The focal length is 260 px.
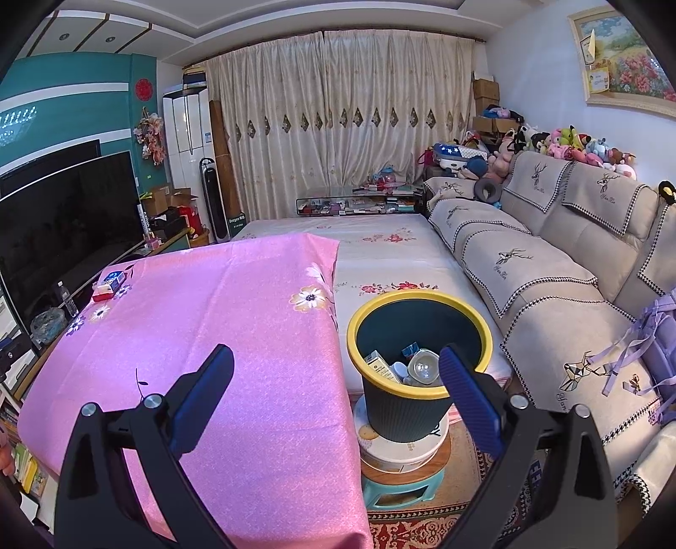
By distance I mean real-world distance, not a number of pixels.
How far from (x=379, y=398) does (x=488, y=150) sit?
266.6cm

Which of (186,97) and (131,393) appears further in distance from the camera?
(186,97)

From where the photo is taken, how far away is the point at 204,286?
0.468 metres

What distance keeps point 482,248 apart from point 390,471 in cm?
112.8

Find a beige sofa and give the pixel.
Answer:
(562, 270)

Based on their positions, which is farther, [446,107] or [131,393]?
[446,107]

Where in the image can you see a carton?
(378,365)

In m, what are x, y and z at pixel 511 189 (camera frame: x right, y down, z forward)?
(1.386, -0.683, 1.625)

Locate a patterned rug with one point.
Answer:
(423,528)

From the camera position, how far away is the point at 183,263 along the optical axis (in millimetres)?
560

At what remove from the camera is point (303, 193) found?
2.962 meters

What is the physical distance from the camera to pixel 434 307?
1.545ft

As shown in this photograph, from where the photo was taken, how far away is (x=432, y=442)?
437 mm

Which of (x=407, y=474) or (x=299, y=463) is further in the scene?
(x=407, y=474)

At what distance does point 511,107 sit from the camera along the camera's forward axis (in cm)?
172.9

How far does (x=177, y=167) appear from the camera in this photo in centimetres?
220.2

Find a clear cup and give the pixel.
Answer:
(423, 366)

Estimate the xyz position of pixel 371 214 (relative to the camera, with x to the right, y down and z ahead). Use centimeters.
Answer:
(36.5, -62.0, 254.9)

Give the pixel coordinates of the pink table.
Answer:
(220, 321)

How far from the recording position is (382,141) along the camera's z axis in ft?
8.407

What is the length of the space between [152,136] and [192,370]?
269.3cm

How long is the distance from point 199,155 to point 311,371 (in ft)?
9.226
